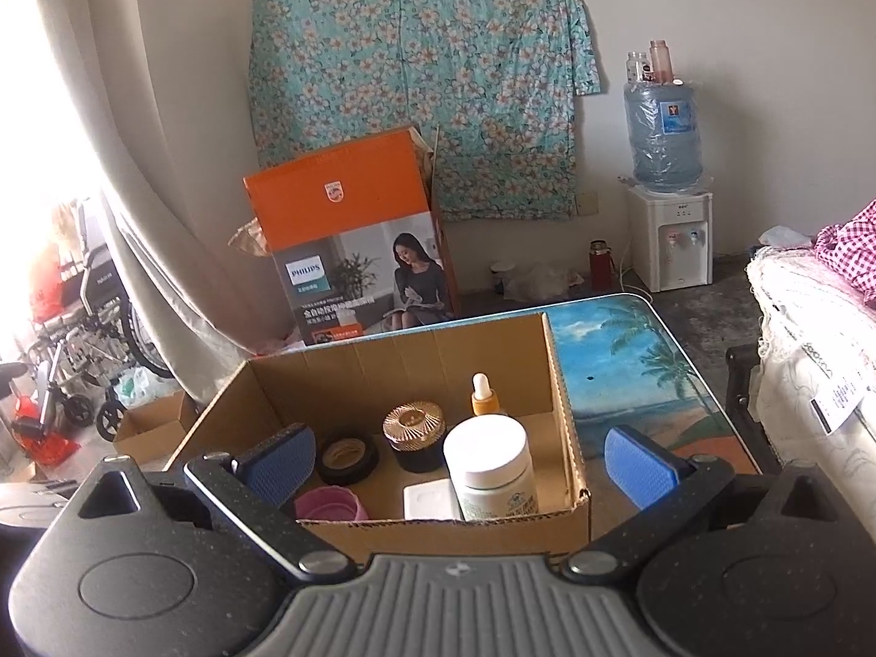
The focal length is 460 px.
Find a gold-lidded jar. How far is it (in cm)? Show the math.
Position in the image: (413, 427)
Edges: (414, 401), (414, 472)
Span in pixels = 472 - 401 = 71 px
Actual span ~ 6.9 cm
Depth = focal length * actual span / span in pixels = 460 * 6.9 / 71 = 44.7 cm
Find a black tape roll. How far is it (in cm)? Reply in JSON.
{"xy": [348, 457], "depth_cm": 44.3}
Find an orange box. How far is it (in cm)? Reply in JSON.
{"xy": [355, 236], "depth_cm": 115.2}
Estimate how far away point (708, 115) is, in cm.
149.3
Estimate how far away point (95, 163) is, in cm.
99.2
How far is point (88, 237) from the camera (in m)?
1.71
